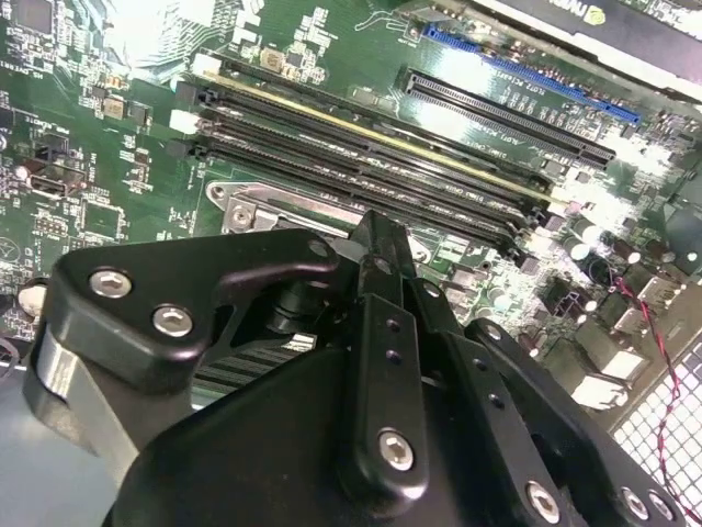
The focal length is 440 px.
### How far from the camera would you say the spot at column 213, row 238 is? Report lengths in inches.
3.7

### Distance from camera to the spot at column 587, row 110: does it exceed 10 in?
No.

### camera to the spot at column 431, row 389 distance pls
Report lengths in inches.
3.6

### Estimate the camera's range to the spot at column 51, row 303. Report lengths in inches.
2.7

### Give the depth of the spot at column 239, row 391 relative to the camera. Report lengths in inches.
2.8

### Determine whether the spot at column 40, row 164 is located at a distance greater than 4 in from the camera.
Yes.

